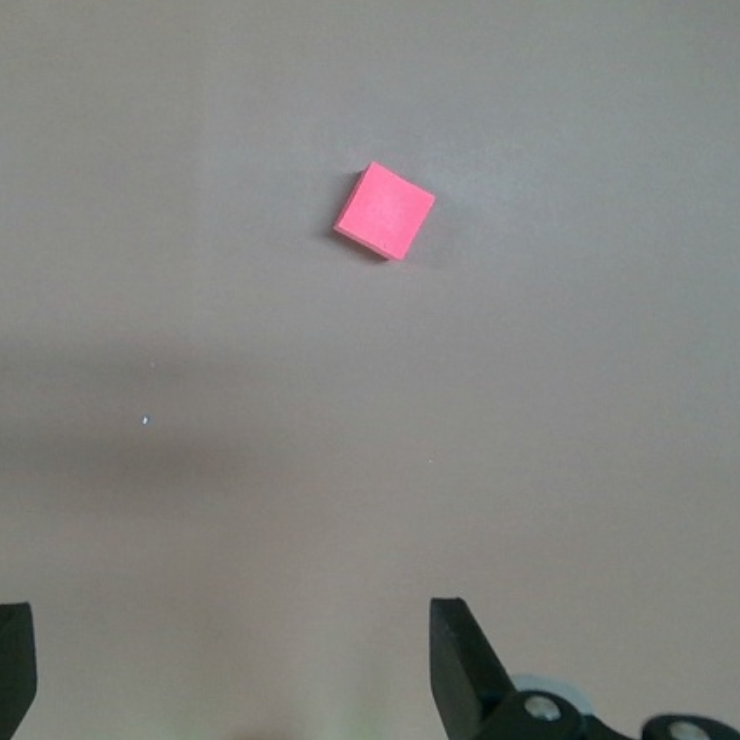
> Should the jaws be shifted right to match up with the pink block at pixel (386, 209)?
Yes.
> vertical offset, wrist-cam image, gripper line to the pink block at pixel (386, 209)
Give it in mm. A rough figure will do.
Up: 144mm.
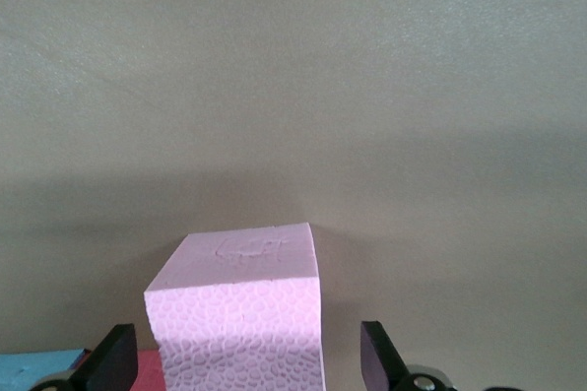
> vertical offset, wrist-cam image, gripper line to the pink block at pixel (233, 301)
Give it in mm. A rough figure will do.
Up: 27mm.
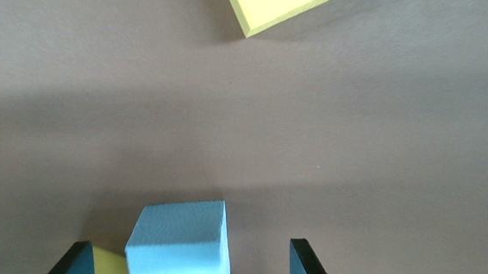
> vertical offset, wrist-cam image, gripper line to the light blue block at pixel (176, 248)
Give it in mm. A rough figure will do.
Down: 15mm.
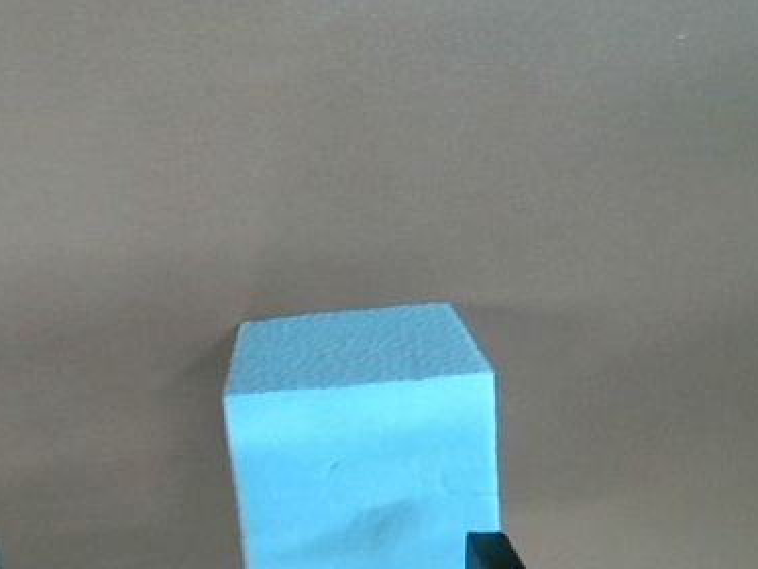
> vertical offset, wrist-cam image, gripper line to the light blue block at pixel (359, 410)
Give it in mm. A rough figure will do.
Up: 26mm.
